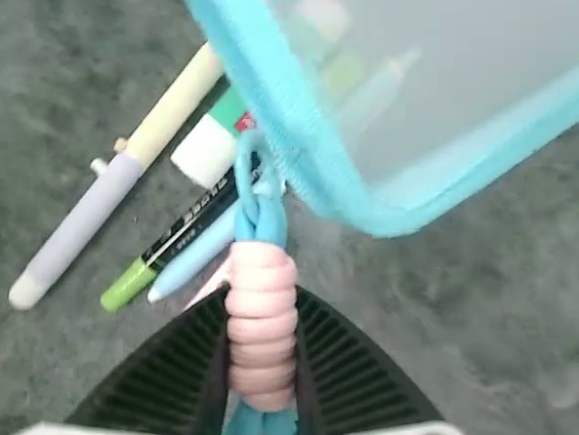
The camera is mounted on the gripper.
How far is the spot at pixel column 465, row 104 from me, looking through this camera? Its depth is about 18.3 centimeters.
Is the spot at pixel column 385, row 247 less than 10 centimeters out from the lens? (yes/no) no
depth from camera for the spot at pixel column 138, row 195 About 18.7 centimeters from the camera.
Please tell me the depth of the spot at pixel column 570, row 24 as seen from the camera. Approximately 18.1 centimeters.
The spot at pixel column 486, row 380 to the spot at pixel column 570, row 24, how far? Just about 15.4 centimeters.
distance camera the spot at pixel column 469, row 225 The camera is 19.5 centimeters from the spot at pixel column 469, row 225.
